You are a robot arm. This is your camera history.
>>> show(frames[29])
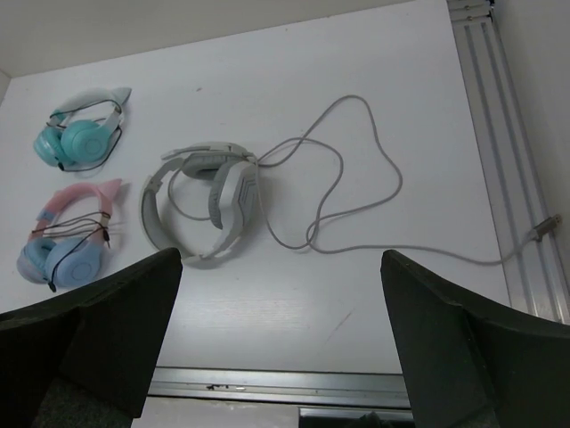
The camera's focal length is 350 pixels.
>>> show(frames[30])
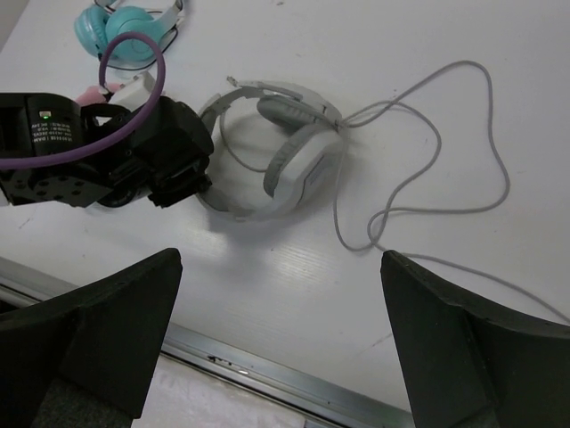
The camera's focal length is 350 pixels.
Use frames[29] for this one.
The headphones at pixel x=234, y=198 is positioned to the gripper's left.
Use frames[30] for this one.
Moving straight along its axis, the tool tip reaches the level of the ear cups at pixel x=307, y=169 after 22.1 cm.
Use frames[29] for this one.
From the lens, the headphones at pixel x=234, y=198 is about 53.1 cm away.
